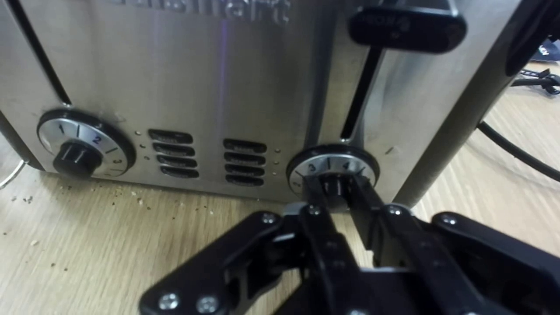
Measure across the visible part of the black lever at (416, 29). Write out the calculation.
Real size ≈ 3.2 cm
Edge pixels: (347, 26), (466, 32)
Size in the image = √((466 - 347)² + (32 - 26)²) = 119 px
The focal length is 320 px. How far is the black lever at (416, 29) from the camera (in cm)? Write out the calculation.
Depth = focal length · real size / size in the image = 320 · 3.2 / 119 = 8.6 cm
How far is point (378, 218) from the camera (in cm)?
13.1
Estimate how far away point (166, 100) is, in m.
0.150
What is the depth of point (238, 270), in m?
0.098
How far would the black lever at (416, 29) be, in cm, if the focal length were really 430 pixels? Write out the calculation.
Depth = focal length · real size / size in the image = 430 · 3.2 / 119 = 11.6 cm
